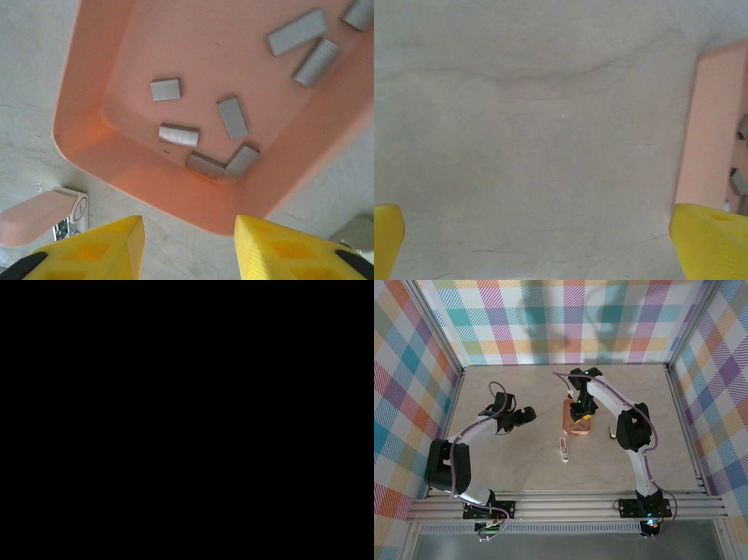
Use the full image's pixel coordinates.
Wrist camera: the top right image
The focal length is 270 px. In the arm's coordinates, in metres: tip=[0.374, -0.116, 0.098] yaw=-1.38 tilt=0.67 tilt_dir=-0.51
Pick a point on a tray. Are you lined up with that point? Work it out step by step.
Tray: at (713, 137)
Going straight down, the gripper lands at: (477, 179)
Offset right in the picture ≈ 0.181 m
Offset up in the picture ≈ 0.022 m
Picture right, in the arm's axes = (cos(yaw), sin(yaw)) = (cos(-1.38), sin(-1.38)) = (0.190, -0.982)
Picture up, in the arm's axes = (-sin(yaw), cos(yaw)) = (0.982, 0.190)
Move = offset right × picture right + offset up × picture up = 0.181 × (0.190, -0.982) + 0.022 × (0.982, 0.190) = (0.056, -0.174) m
New position = tip + move = (0.374, -0.116) + (0.056, -0.174) = (0.430, -0.290) m
Length of the move = √(0.056² + (-0.174)²) = 0.183 m
Lined up (within 0.02 m)? 0.183 ≥ 0.02, so no
